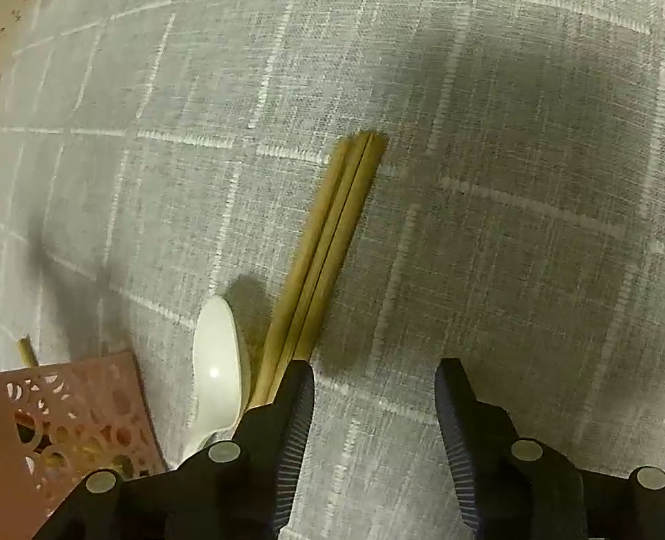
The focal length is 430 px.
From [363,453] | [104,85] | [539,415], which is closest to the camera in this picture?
[539,415]

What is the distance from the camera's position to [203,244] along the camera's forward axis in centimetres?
16.4

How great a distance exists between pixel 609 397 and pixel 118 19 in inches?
11.53

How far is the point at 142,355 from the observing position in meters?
0.18

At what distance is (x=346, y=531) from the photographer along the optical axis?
142mm

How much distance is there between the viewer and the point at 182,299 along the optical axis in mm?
169

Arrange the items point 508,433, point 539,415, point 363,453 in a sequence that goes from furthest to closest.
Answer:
point 363,453
point 539,415
point 508,433

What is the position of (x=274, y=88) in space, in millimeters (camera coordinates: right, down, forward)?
(-23, -68, 150)

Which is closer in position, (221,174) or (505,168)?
(505,168)

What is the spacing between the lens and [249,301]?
155mm

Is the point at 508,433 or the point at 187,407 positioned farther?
the point at 187,407

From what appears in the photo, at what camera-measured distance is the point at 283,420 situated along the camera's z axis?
0.10 meters

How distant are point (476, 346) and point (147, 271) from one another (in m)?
0.14

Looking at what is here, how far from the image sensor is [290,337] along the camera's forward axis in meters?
0.15

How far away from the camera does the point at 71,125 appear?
20.7 centimetres

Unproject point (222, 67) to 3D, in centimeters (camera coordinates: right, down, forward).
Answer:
(-4.8, -8.4, 16.0)

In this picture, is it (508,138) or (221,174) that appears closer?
(508,138)

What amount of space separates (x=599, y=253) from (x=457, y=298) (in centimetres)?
4.6

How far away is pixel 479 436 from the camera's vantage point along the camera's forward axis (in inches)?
3.27

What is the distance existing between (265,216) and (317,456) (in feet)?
0.29

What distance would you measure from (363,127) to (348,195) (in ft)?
0.08

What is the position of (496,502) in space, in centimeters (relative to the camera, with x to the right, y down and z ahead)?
(2.9, 4.4, 6.7)

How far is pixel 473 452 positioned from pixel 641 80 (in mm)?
121
